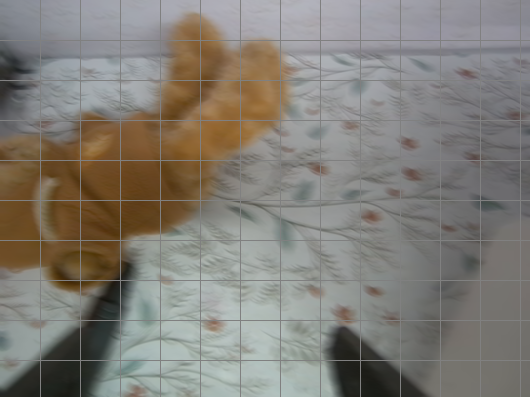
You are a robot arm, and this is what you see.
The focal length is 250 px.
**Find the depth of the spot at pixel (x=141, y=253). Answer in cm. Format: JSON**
{"result_cm": 25.0}

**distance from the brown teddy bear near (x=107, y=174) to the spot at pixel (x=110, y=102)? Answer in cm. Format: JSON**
{"result_cm": 19.1}

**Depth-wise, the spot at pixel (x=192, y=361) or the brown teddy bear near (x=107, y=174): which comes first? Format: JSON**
{"result": "brown teddy bear near (x=107, y=174)"}

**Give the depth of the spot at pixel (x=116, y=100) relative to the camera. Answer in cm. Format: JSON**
{"result_cm": 32.0}

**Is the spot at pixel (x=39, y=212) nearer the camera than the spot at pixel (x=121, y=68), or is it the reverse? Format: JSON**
{"result": "spot at pixel (x=39, y=212)"}

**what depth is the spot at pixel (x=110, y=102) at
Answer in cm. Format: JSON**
{"result_cm": 31.8}

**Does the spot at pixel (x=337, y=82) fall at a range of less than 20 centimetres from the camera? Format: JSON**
{"result": false}

